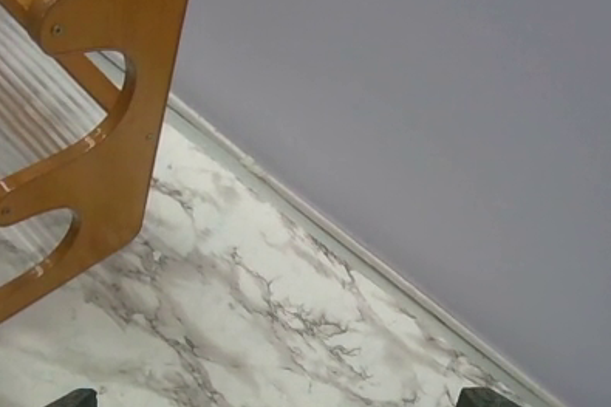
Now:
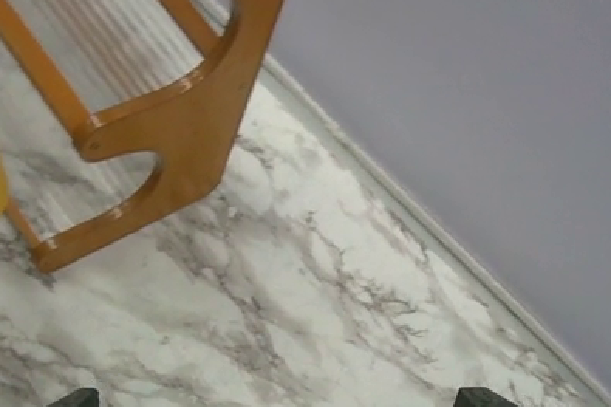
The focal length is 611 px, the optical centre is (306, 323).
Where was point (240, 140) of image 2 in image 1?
[157, 184]
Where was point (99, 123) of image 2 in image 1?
[8, 187]
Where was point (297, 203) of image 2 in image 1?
[220, 240]
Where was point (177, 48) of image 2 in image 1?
[80, 106]
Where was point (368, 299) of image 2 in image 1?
[300, 325]
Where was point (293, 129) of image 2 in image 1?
[208, 168]
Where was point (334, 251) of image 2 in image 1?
[262, 282]
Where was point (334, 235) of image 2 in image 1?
[260, 267]
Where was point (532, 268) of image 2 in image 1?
[452, 277]
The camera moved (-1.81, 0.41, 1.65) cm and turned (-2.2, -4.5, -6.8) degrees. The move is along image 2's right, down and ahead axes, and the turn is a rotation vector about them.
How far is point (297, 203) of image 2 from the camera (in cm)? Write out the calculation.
Same point in image 1: (220, 240)
Lens distortion: small
Without the rotation = (220, 240) rotated by (2.2, 4.5, 6.8) degrees = (280, 210)
Parallax in x = 280 - 297 = -17 px
Pixels from centre = 280 - 306 = -26 px
Depth = (focal length * move right - pixels from centre * move ahead) / parallax = (611 * (-1.81) - (-26) * 1.65) / (-17) = (-1105.91 - (-42.9)) / (-17) = -1063.01 / (-17) = 62.5 cm
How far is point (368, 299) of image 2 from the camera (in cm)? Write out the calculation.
Same point in image 1: (300, 325)
Lens distortion: small
Without the rotation = (300, 325) rotated by (2.2, 4.5, 6.8) degrees = (349, 304)
Parallax in x = 349 - 368 = -19 px
Pixels from centre = 349 - 306 = 43 px
Depth = (focal length * move right - pixels from centre * move ahead) / parallax = (611 * (-1.81) - 43 * 1.65) / (-19) = (-1105.91 - 70.95) / (-19) = -1176.86 / (-19) = 61.9 cm
